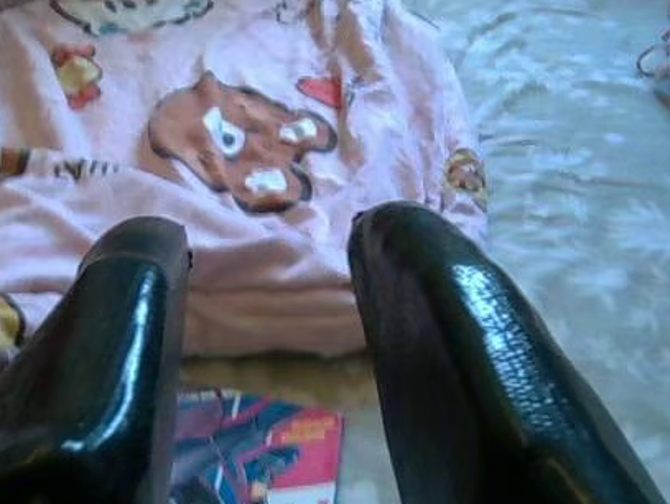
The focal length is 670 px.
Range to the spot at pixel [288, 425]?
about 16.9 inches
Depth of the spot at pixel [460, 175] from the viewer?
about 25.6 inches
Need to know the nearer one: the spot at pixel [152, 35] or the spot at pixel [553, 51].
the spot at pixel [152, 35]
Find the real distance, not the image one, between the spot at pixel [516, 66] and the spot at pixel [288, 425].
about 24.8 inches
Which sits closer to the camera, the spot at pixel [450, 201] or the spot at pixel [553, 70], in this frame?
the spot at pixel [450, 201]
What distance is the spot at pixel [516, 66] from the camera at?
about 34.8 inches
